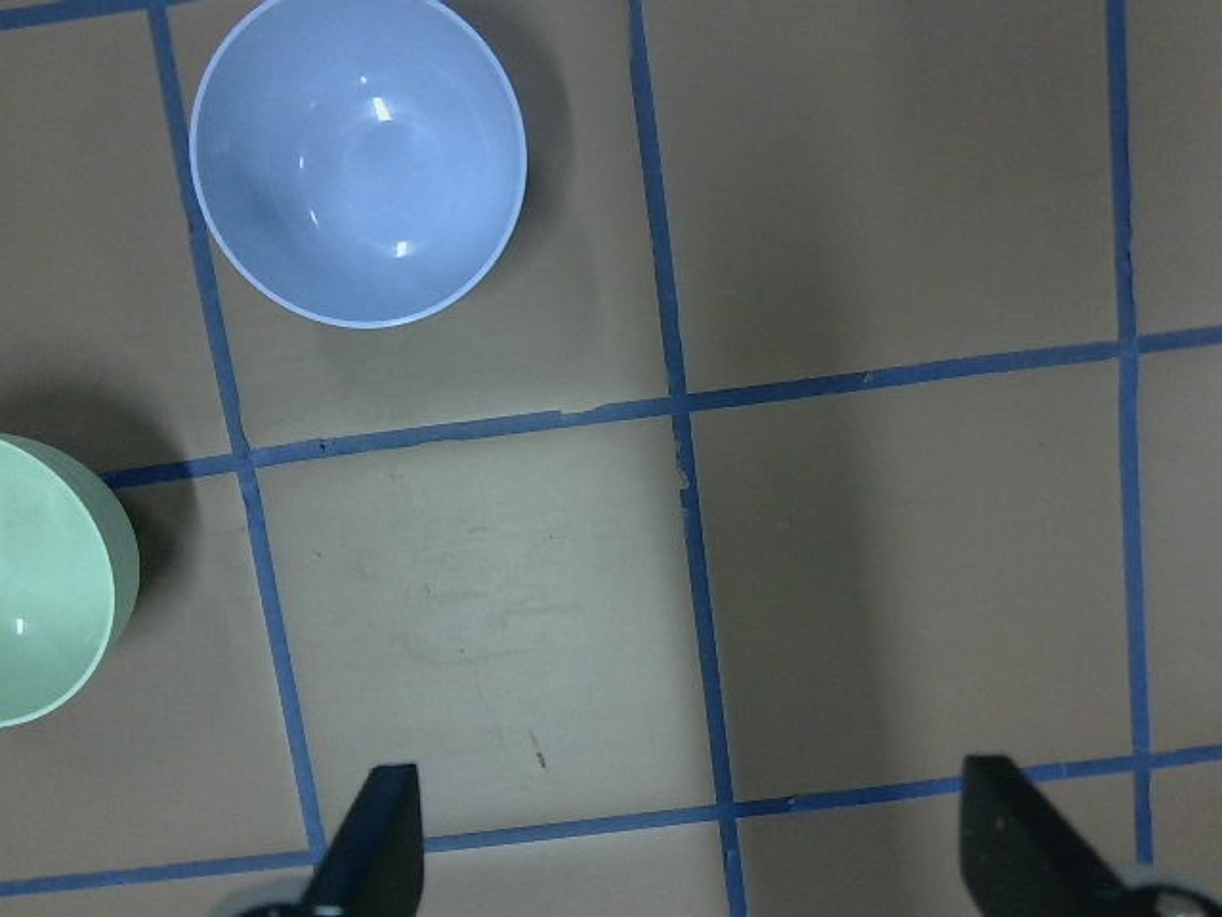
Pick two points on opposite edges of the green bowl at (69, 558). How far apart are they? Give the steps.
Actual size ≈ 12.0 cm
Edges: (69, 457), (69, 698)
Size in pixels = 698 - 457 = 241 px
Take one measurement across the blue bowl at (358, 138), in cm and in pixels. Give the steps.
Actual size ≈ 14.8 cm
Edges: (191, 164), (526, 164)
Size in pixels = 526 - 191 = 335 px
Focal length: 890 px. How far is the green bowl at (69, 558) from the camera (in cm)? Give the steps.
Distance = focal length · actual size / size in pixels = 890 · 12.0 / 241 = 44.3 cm
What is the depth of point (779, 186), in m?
0.46
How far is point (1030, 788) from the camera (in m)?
0.13
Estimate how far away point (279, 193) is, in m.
0.44
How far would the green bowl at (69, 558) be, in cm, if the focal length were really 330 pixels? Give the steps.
Distance = focal length · actual size / size in pixels = 330 · 12.0 / 241 = 16.4 cm
